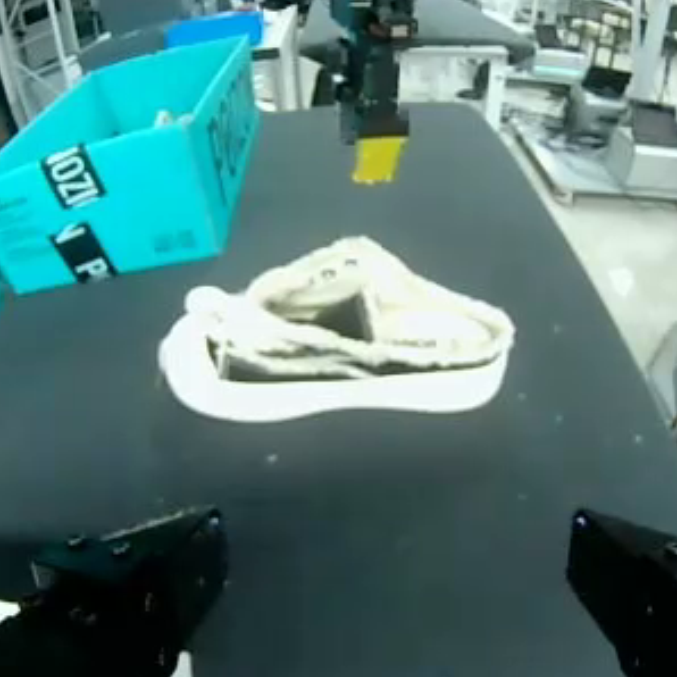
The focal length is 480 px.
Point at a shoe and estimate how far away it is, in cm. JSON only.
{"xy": [348, 348], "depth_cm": 28.8}
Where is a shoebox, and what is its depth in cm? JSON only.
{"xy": [121, 180], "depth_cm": 38.5}
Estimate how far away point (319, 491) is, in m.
0.319
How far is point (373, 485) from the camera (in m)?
0.322
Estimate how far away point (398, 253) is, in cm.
48.4
